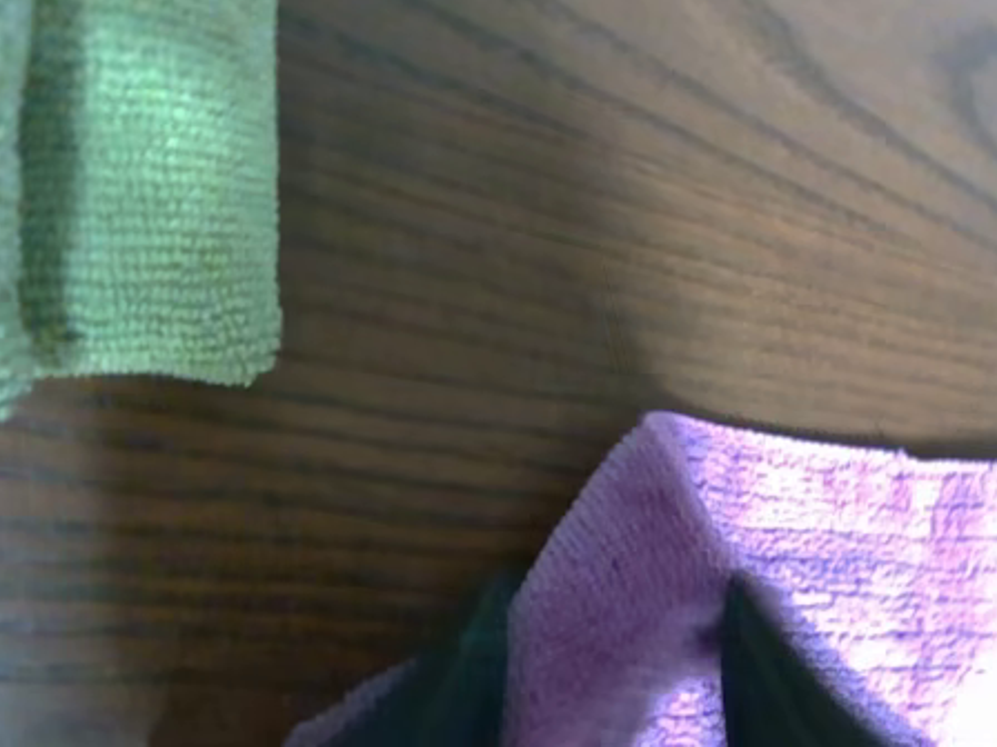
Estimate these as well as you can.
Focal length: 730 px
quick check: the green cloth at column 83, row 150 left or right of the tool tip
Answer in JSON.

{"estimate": "left"}

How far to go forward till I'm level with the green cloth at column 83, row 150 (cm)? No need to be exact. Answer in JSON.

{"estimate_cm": 1}

